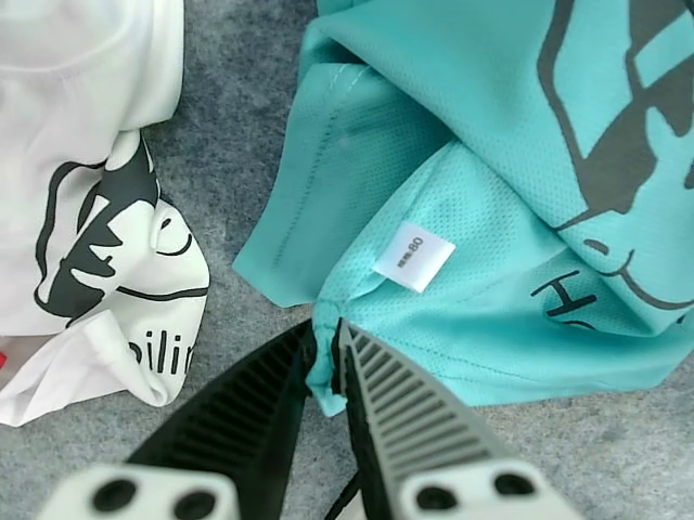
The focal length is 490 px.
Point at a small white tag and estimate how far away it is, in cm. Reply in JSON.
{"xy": [418, 254], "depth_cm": 14.1}
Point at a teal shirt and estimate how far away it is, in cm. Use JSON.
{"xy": [518, 129], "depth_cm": 14.0}
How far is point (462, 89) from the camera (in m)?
0.141
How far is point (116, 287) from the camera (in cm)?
19.4
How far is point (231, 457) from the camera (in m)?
0.085
